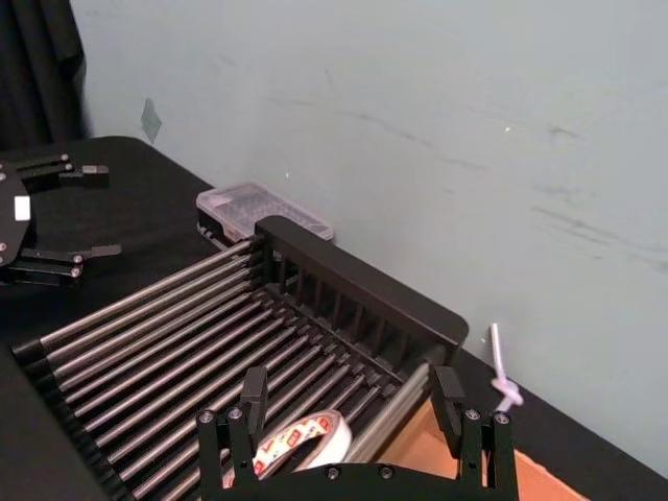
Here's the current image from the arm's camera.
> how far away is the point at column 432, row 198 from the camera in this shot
384 millimeters
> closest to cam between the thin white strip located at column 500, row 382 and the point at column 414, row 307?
the point at column 414, row 307
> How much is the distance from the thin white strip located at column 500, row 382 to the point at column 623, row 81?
250 millimeters
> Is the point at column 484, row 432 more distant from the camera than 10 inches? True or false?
false
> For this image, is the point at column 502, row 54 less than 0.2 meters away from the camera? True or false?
false
